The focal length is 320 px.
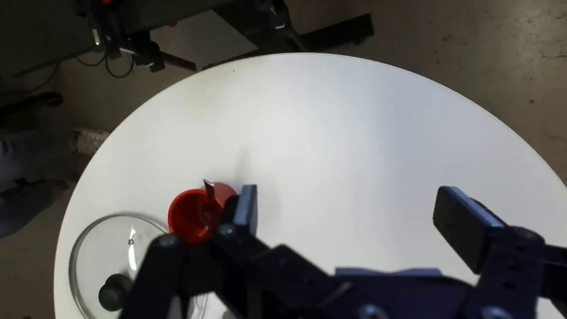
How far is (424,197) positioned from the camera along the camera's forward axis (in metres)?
0.47

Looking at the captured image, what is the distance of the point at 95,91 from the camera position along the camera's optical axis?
1330 millimetres

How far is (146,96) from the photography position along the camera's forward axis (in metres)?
1.29

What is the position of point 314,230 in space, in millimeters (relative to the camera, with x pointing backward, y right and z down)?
(-504, 48, 109)

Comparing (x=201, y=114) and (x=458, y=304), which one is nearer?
(x=458, y=304)

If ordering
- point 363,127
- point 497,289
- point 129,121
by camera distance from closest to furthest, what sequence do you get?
point 497,289, point 363,127, point 129,121

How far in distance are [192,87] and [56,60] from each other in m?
0.18

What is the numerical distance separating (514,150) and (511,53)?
0.84 metres

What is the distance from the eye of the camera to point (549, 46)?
1.04 meters

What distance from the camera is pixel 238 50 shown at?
1.21m

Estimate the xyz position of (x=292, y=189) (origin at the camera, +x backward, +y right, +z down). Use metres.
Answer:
(-0.501, 0.013, 0.046)

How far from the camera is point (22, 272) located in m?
1.53

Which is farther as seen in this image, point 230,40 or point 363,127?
point 230,40

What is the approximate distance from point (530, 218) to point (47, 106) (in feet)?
5.44

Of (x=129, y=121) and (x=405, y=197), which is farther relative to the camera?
(x=129, y=121)

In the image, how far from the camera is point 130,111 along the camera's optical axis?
131.0 cm

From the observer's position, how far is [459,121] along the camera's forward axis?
17.44 inches

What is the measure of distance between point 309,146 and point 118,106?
110.7 cm

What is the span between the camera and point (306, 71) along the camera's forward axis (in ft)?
1.54

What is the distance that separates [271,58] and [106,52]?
21.4 centimetres

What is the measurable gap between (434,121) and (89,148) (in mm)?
1235

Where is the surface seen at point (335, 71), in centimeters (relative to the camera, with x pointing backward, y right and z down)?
(-46.2, 7.5, -12.5)

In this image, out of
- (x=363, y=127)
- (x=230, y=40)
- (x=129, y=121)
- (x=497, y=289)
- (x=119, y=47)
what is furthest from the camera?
(x=230, y=40)
